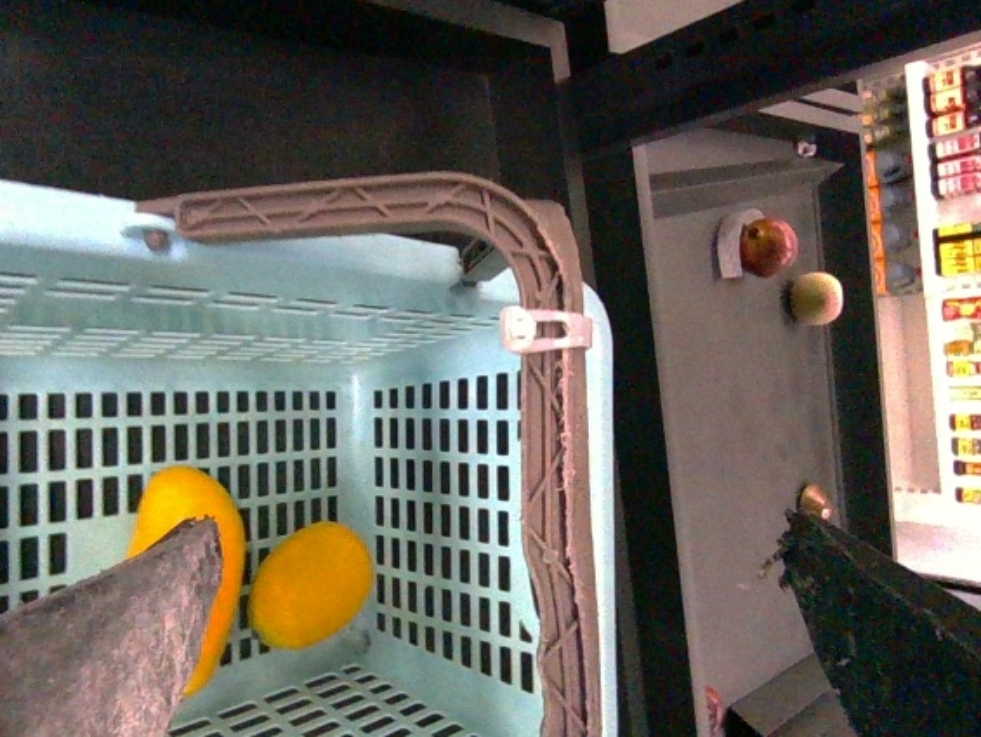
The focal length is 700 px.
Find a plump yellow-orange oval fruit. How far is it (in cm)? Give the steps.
Position in the image: (311, 586)
Edge pixels: (252, 625), (364, 549)
Size in the image = √((364 - 252)² + (625 - 549)²) = 135 px
Real size ≈ 9.0 cm
Depth = focal length · real size / size in the image = 700 · 9.0 / 135 = 46.7 cm
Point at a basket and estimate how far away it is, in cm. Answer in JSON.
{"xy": [438, 433], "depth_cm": 44.4}
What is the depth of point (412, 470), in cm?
46.2
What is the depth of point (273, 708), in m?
0.42
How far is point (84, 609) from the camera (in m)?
0.08
